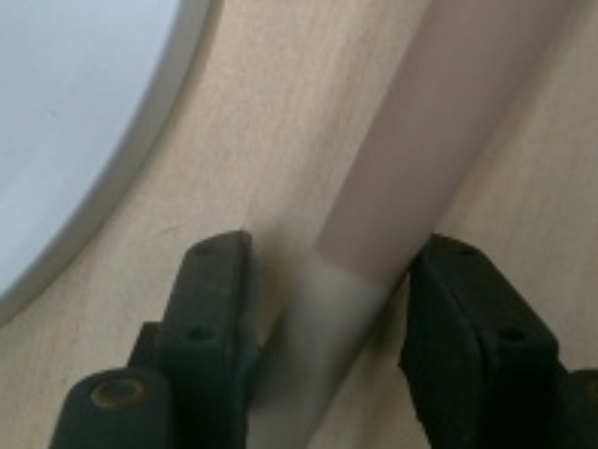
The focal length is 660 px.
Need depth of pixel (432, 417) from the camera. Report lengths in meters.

I'd estimate 0.084 meters.

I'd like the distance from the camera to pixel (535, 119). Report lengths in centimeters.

It's roughly 11.5 centimeters from the lens.

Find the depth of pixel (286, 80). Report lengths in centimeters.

It's about 11.7 centimeters away.

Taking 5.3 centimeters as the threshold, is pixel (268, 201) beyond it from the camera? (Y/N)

Y

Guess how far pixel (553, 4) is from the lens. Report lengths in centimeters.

The camera is 8.4 centimeters from pixel (553, 4).

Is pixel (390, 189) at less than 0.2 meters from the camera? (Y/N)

Y

